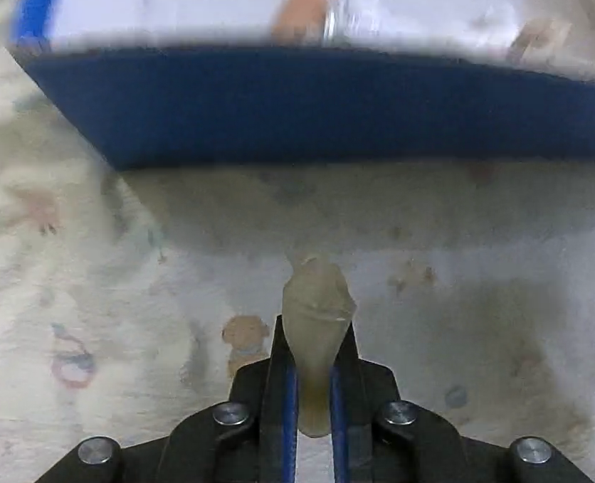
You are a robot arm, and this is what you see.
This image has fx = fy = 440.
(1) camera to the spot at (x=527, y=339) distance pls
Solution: Around 7.7 inches.
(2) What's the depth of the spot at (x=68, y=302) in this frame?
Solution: Estimated at 7.0 inches.
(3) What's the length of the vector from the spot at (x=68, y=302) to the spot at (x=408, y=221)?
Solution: The distance is about 6.5 inches.
